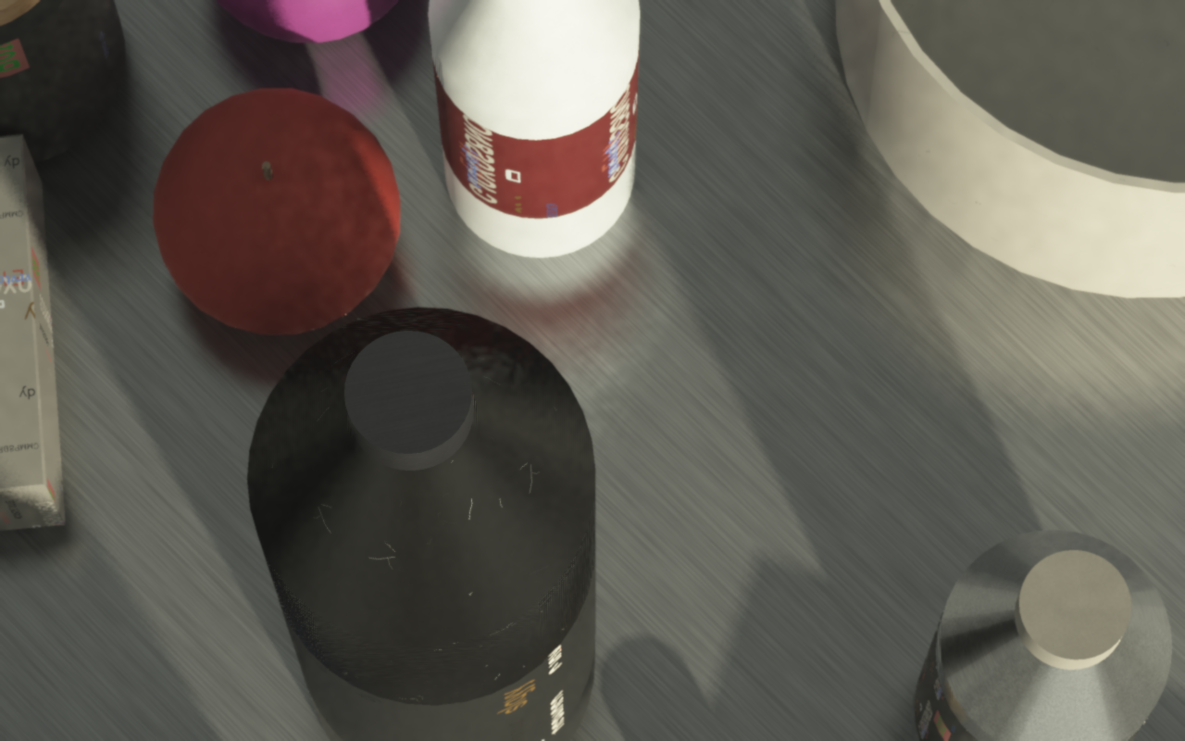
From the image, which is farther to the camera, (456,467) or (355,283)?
(355,283)

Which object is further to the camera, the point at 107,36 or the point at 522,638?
the point at 107,36

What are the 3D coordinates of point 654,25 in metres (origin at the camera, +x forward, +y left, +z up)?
(1.353, -0.020, 0.110)

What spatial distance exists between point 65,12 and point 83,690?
20.8 cm

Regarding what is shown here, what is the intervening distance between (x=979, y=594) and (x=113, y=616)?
28.3 centimetres

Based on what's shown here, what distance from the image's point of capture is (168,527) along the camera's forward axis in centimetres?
130.9

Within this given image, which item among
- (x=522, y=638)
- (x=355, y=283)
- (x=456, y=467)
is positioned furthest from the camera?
(x=355, y=283)

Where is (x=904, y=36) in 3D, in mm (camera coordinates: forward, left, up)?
(1229, -90, 96)

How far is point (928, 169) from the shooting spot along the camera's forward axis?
4.271ft

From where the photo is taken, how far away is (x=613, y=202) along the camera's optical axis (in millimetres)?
1313

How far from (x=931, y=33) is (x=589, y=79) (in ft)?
0.622

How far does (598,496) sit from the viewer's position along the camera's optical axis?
1311 mm

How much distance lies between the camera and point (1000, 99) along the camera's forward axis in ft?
4.402

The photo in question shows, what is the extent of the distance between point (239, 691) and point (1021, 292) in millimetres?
273

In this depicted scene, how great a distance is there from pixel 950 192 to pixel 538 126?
0.156 m

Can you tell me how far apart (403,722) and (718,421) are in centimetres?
19.5

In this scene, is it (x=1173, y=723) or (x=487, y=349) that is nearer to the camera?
(x=487, y=349)

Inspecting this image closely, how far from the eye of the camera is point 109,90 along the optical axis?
4.359 ft

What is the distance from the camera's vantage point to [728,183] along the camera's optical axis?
133.8 centimetres

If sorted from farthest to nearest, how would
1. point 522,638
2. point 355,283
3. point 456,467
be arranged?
point 355,283, point 522,638, point 456,467

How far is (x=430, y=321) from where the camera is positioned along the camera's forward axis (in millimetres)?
1068

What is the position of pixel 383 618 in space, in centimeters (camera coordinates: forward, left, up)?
(105.6, 5.2, -6.1)

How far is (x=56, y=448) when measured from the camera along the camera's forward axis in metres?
1.304
